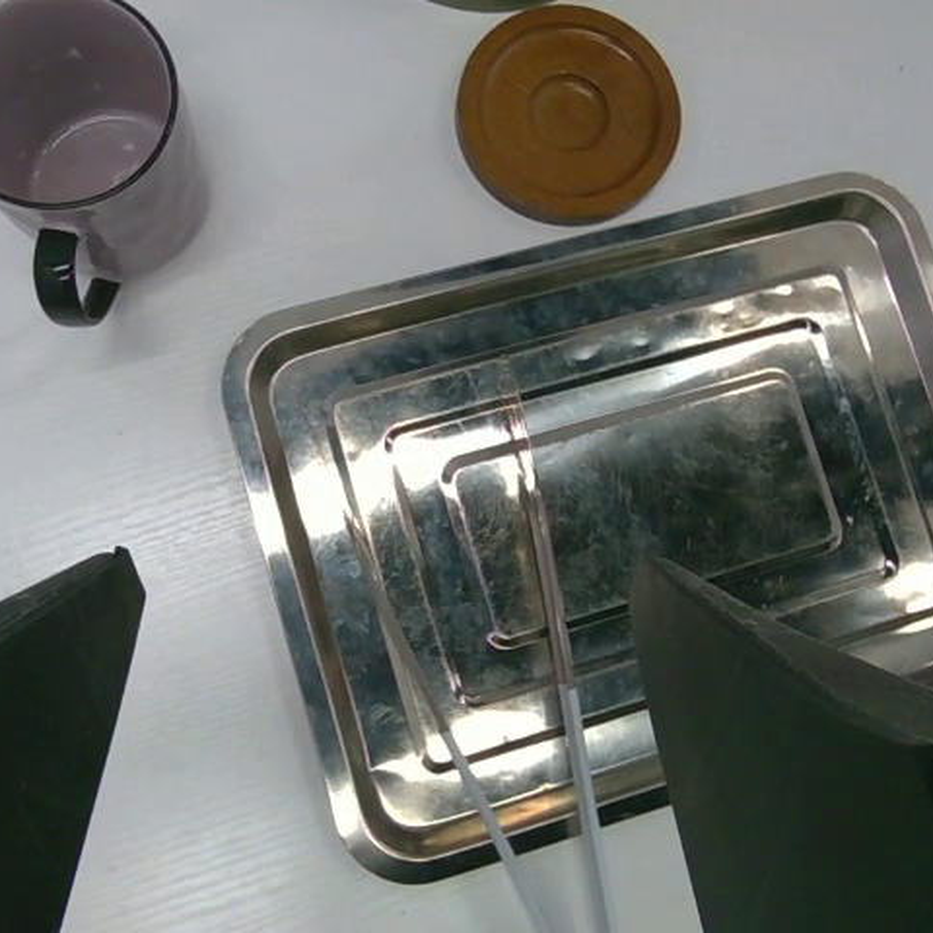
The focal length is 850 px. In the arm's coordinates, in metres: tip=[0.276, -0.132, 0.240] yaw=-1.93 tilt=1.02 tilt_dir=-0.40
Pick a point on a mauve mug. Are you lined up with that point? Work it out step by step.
Mauve mug: pixel (61, 121)
Where the gripper would land, going straight down: (370, 581)
Offset right in the picture ≈ -0.141 m
Offset up in the picture ≈ 0.200 m
Picture right, in the arm's axes = (cos(yaw), sin(yaw)) = (cos(-1.93), sin(-1.93)) = (-0.352, -0.936)
Picture up, in the arm's axes = (-sin(yaw), cos(yaw)) = (0.936, -0.352)
Move = offset right × picture right + offset up × picture up = -0.141 × (-0.352, -0.936) + 0.200 × (0.936, -0.352) = (0.237, 0.062) m
New position = tip + move = (0.276, -0.132) + (0.237, 0.062) = (0.513, -0.070) m
Distance to move = √(0.237² + 0.062²) = 0.245 m
Lined up (within 0.02 m)? 0.245 ≥ 0.02, so no
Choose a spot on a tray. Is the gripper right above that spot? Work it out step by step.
Tray: pixel (725, 345)
Where the gripper would land, going straight down: (370, 581)
Offset right in the picture ≈ 0.168 m
Offset up in the picture ≈ 0.114 m
Picture right, in the arm's axes = (cos(yaw), sin(yaw)) = (cos(-1.93), sin(-1.93)) = (-0.352, -0.936)
Picture up, in the arm's axes = (-sin(yaw), cos(yaw)) = (0.936, -0.352)
Move = offset right × picture right + offset up × picture up = 0.168 × (-0.352, -0.936) + 0.114 × (0.936, -0.352) = (0.048, -0.197) m
New position = tip + move = (0.276, -0.132) + (0.048, -0.197) = (0.324, -0.329) m
Distance to move = √(0.048² + (-0.197)²) = 0.203 m
Lined up (within 0.02 m)? 0.203 ≥ 0.02, so no
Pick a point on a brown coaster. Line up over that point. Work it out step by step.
Brown coaster: pixel (570, 111)
Where the gripper would land, going straight down: (370, 581)
Offset right in the picture ≈ 0.092 m
Offset up in the picture ≈ 0.227 m
Picture right, in the arm's axes = (cos(yaw), sin(yaw)) = (cos(-1.93), sin(-1.93)) = (-0.352, -0.936)
Picture up, in the arm's axes = (-sin(yaw), cos(yaw)) = (0.936, -0.352)
Move = offset right × picture right + offset up × picture up = 0.092 × (-0.352, -0.936) + 0.227 × (0.936, -0.352) = (0.180, -0.166) m
New position = tip + move = (0.276, -0.132) + (0.180, -0.166) = (0.456, -0.298) m
Distance to move = √(0.180² + (-0.166)²) = 0.245 m
Lined up before moving (within 0.02 m)? 0.245 ≥ 0.02, so no
